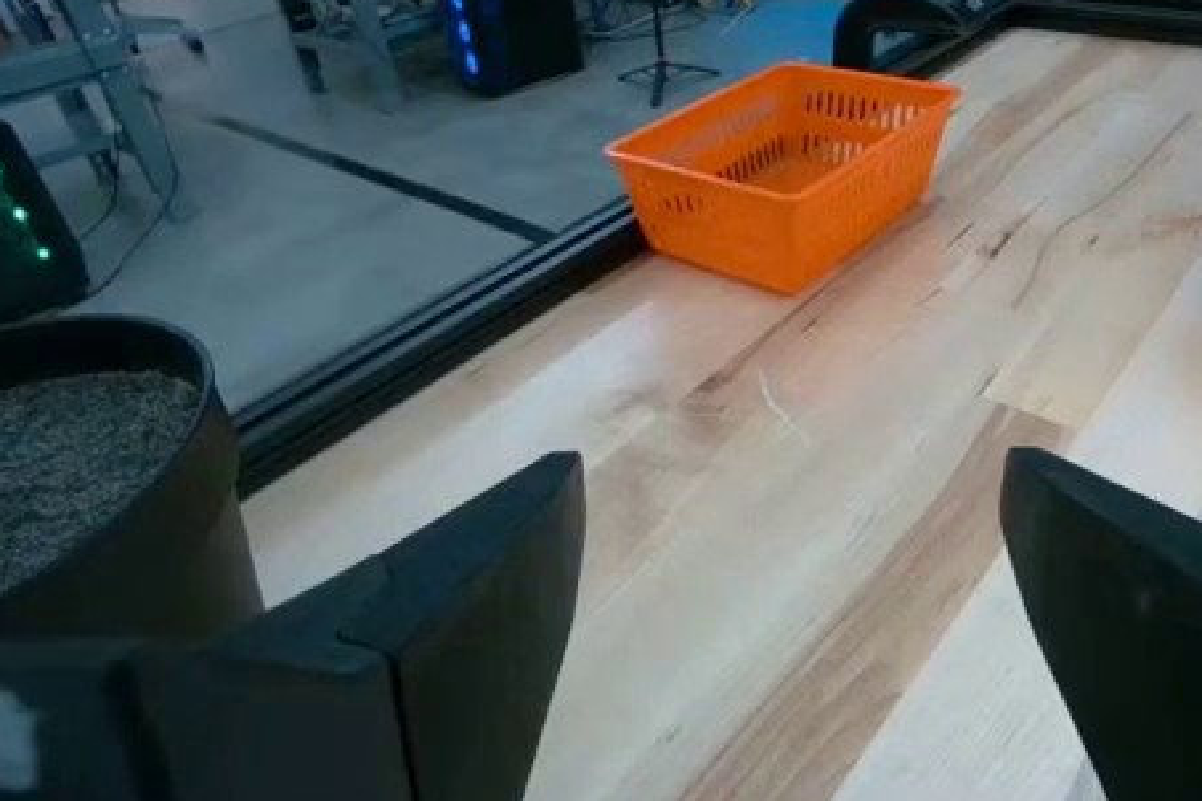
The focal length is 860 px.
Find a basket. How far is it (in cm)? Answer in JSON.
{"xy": [784, 171], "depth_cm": 49.2}
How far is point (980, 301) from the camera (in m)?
0.38
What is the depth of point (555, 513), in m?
0.09
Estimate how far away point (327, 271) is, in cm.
218.7
